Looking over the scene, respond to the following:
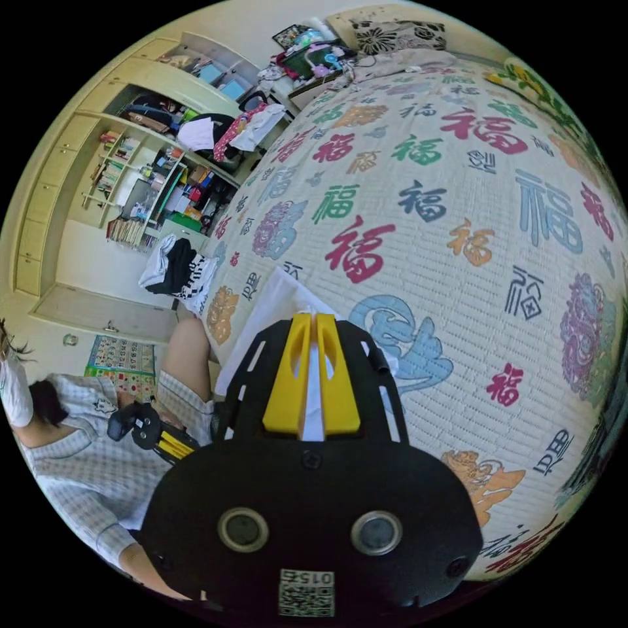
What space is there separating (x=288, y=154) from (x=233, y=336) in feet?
2.501

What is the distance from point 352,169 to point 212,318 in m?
0.662

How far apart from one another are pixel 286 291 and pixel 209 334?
0.424 m

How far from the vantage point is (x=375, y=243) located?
0.308m

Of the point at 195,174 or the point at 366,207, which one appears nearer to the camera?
the point at 366,207

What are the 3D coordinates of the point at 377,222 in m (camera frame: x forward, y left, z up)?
(0.312, -0.124, 0.185)

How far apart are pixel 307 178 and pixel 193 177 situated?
2.367 m

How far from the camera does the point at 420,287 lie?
25.2 centimetres

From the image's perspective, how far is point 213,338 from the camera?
0.609 metres

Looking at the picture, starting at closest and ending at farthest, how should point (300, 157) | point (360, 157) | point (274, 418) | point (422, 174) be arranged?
point (274, 418) → point (422, 174) → point (360, 157) → point (300, 157)

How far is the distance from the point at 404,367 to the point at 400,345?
0.107 ft

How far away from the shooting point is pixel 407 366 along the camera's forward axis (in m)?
0.246

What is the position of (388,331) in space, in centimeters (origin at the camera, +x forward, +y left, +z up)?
(27.2, -11.8, -2.0)

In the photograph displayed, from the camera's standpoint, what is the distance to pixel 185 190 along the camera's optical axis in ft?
6.162

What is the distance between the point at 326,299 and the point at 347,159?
0.407 m

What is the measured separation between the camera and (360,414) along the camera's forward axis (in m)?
0.062

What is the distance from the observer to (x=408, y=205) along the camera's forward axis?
0.910ft

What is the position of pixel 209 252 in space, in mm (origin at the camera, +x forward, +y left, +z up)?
(817, 517, 335)

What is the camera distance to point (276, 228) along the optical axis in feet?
1.642

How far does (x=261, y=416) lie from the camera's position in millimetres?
62

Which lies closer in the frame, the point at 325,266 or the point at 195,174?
the point at 325,266

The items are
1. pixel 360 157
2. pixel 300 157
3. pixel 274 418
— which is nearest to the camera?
pixel 274 418

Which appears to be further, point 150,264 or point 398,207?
point 150,264
